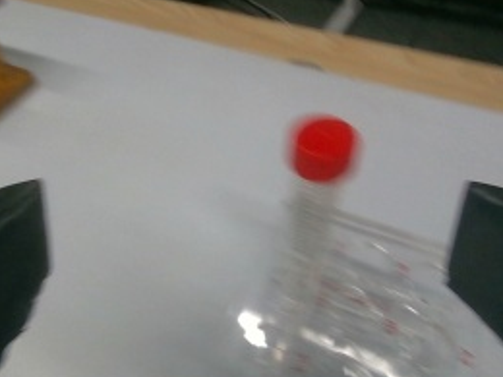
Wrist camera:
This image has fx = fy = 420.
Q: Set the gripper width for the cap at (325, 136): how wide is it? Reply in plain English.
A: The real width of the cap at (325, 136) is roughly 0.018m.
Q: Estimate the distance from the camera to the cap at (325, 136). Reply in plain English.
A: The camera is separated from the cap at (325, 136) by 0.129m.
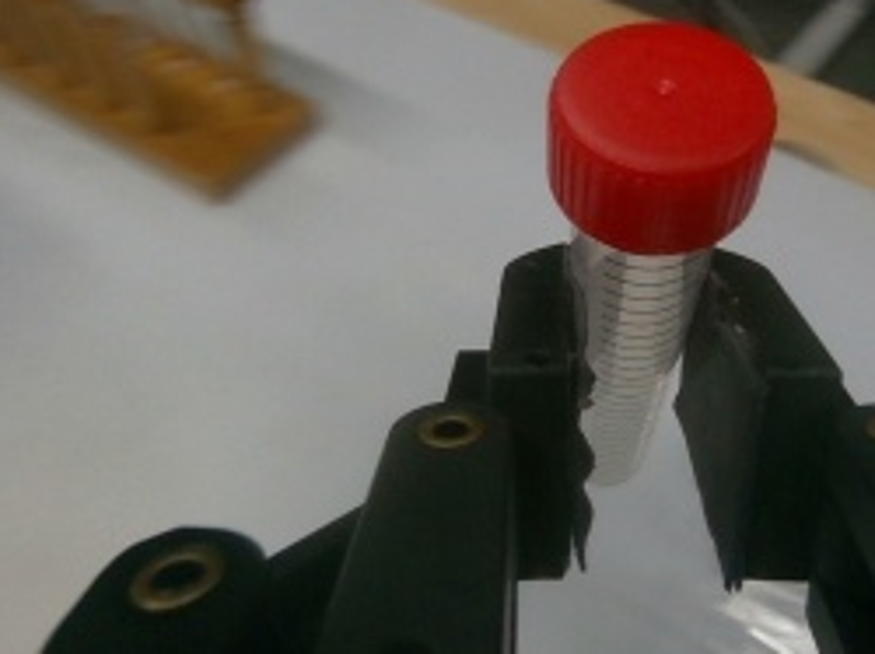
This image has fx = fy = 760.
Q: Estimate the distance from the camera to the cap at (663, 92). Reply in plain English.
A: The camera is separated from the cap at (663, 92) by 0.059m.
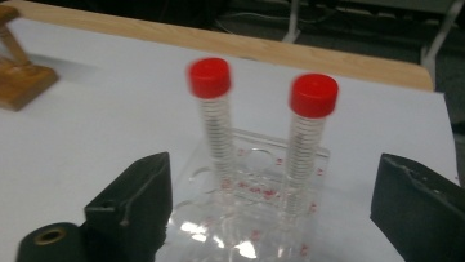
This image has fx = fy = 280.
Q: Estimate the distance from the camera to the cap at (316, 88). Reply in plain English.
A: The camera is separated from the cap at (316, 88) by 0.118m.
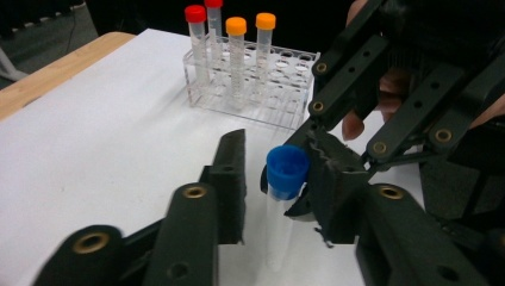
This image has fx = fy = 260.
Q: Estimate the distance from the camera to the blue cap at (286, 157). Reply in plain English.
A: The camera is separated from the blue cap at (286, 157) by 0.102m.
